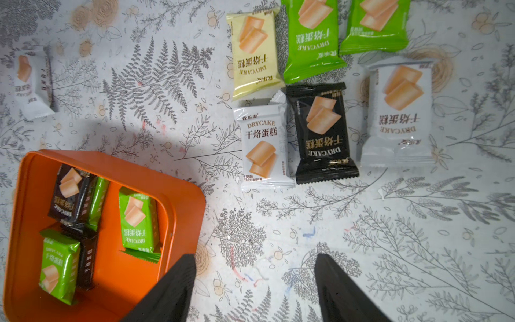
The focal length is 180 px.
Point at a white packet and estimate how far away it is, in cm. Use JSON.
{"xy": [397, 144], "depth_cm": 15.3}
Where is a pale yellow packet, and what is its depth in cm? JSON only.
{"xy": [253, 26], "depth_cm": 17.5}
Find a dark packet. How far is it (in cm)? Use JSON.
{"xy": [317, 102], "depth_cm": 16.4}
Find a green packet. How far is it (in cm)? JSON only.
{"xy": [378, 18], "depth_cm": 15.3}
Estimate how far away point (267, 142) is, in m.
0.174
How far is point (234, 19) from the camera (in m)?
0.179
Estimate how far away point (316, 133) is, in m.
0.163
